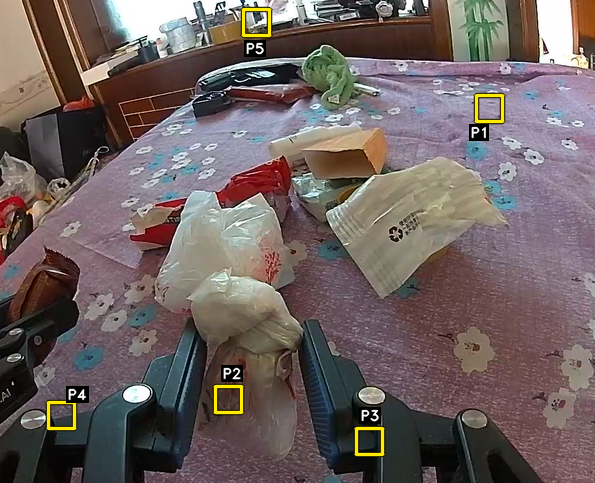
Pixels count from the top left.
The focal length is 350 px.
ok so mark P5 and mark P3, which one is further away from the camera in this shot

mark P5

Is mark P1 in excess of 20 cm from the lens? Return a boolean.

true

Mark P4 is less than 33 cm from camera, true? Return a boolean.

true

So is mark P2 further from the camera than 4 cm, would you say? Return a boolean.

true

